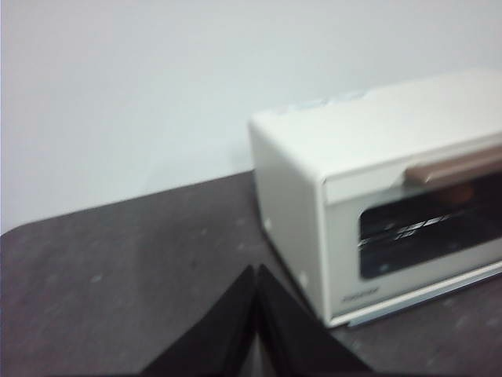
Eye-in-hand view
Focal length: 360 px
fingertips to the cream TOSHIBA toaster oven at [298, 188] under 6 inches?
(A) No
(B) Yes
(A)

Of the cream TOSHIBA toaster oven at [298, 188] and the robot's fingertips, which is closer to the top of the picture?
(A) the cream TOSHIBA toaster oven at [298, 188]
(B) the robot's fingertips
(A)

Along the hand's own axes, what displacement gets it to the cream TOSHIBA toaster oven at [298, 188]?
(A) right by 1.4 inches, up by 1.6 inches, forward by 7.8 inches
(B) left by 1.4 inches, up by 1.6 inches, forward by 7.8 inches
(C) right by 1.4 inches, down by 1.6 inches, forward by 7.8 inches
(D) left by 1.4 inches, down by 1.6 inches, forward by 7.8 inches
(C)

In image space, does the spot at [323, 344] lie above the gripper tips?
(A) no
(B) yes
(A)

